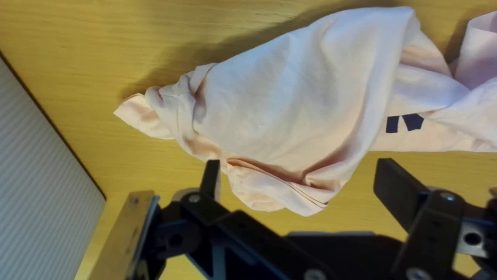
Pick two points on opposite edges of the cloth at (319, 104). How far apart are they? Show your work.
Physical size ≈ 13.6 cm
Edges: (294, 30), (345, 181)
Apparent size = √((345 − 294)² + (181 − 30)²) = 159 px
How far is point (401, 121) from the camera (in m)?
0.252
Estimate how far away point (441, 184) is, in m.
0.330
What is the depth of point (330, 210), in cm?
36.6
